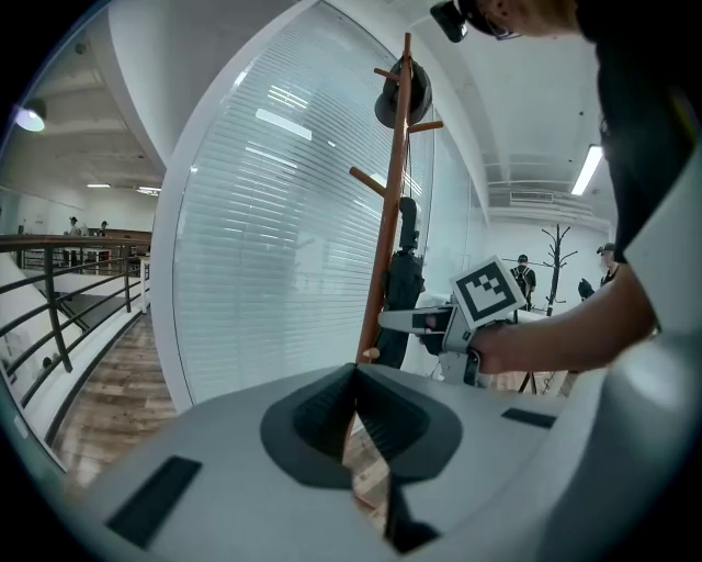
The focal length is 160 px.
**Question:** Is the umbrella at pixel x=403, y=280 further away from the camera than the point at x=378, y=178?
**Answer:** No

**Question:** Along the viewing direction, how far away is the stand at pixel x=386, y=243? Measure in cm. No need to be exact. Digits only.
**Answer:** 29

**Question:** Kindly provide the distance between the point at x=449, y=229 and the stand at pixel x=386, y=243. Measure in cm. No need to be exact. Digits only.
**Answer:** 119

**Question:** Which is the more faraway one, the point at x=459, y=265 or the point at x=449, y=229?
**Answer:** point at x=459, y=265

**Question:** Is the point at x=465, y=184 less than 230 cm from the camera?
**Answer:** Yes

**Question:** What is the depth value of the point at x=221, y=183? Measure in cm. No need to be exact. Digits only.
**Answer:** 28

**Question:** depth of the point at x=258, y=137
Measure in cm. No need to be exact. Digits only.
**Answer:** 30

